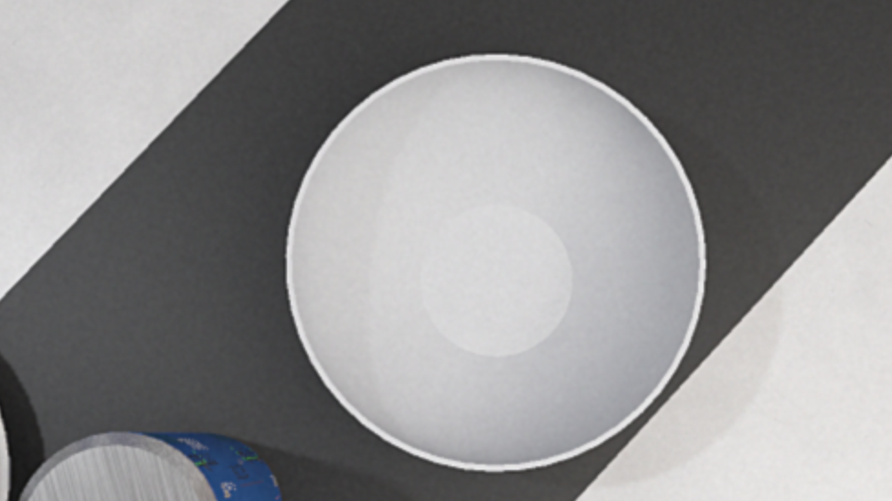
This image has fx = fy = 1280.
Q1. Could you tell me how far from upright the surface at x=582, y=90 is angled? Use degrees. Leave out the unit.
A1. 12

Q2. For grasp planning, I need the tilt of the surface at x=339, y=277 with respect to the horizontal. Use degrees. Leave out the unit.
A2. 53

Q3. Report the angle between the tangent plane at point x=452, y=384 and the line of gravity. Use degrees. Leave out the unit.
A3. 48

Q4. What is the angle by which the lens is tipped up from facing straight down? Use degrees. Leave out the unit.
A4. 8

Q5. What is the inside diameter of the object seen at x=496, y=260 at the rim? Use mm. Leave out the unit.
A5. 148

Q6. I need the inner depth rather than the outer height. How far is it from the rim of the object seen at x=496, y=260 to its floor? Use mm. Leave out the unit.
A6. 61

